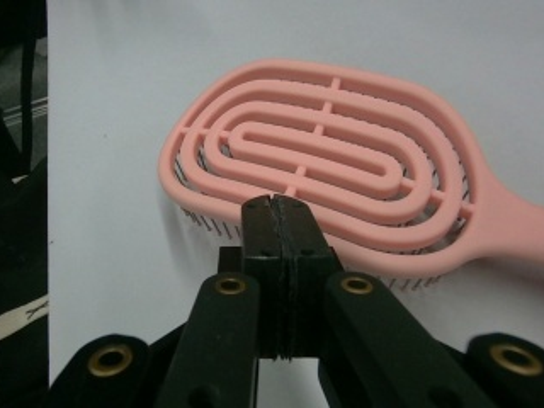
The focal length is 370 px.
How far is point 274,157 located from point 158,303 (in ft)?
0.226

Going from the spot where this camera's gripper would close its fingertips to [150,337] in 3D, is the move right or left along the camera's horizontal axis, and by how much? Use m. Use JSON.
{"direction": "left", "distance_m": 0.042}

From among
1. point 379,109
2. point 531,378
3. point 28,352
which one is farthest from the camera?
point 28,352

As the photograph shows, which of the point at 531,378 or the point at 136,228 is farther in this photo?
the point at 136,228

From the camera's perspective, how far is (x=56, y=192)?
0.547 ft

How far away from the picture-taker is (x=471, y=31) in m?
0.215

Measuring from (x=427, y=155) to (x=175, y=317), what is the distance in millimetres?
99

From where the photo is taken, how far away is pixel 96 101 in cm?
20.4

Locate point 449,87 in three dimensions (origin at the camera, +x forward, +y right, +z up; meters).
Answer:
(0.190, 0.087, 0.058)

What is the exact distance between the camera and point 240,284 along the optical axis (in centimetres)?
7.1

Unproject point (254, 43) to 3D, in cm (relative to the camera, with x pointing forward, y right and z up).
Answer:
(22.5, -1.1, 9.8)

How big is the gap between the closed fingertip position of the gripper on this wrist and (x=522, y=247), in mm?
76

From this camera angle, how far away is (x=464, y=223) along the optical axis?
0.330 ft

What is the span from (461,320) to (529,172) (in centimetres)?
7.4

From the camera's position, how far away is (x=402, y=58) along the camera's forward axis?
0.206 m

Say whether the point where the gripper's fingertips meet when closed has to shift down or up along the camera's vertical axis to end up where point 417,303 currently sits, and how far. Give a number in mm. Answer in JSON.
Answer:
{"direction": "down", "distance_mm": 27}

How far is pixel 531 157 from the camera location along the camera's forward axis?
0.163 metres

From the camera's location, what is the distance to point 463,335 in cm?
12.3

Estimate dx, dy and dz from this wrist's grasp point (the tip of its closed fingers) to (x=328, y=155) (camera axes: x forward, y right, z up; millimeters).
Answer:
(2, 18, 21)

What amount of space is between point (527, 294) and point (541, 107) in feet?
0.314

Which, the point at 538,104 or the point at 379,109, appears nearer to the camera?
the point at 379,109

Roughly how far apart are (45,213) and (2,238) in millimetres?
30

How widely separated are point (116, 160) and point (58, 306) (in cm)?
7.4

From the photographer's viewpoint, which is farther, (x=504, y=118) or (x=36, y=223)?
(x=36, y=223)

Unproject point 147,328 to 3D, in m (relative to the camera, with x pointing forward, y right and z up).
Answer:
(0.128, -0.045, -0.045)

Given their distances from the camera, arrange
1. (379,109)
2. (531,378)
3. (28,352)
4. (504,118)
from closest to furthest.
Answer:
(531,378) < (379,109) < (504,118) < (28,352)

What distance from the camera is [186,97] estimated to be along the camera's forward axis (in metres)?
0.200
